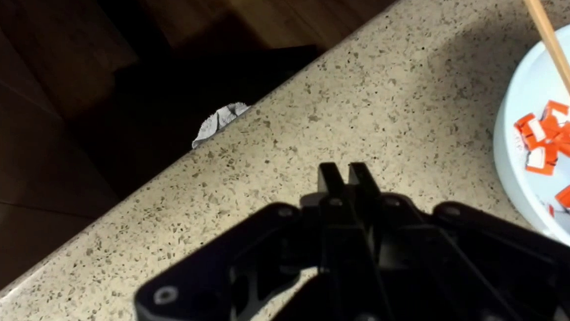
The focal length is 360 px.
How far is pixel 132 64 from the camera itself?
1244mm

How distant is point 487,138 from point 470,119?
0.071ft

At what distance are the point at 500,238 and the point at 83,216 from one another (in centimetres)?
79.2

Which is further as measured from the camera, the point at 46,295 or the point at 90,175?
the point at 90,175

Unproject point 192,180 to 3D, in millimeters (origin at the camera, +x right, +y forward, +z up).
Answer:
(-79, 307, -17)

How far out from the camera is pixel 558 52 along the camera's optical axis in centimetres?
24.9

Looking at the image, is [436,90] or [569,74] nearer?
[569,74]

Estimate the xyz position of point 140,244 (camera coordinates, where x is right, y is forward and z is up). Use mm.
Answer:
(-117, 294, -68)

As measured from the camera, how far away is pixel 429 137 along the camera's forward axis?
1.053 feet

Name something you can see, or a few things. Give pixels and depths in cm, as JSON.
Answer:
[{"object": "blue bowl", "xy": [518, 183], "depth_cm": 23.2}]

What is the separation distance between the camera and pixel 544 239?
4.23 inches

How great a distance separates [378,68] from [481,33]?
10.7 centimetres

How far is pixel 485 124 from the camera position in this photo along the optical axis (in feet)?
1.065

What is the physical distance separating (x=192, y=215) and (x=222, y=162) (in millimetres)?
51

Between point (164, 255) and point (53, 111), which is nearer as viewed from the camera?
point (164, 255)

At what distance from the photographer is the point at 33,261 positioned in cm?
47.6

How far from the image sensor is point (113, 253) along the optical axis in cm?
29.2

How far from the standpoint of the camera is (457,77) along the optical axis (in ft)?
1.099
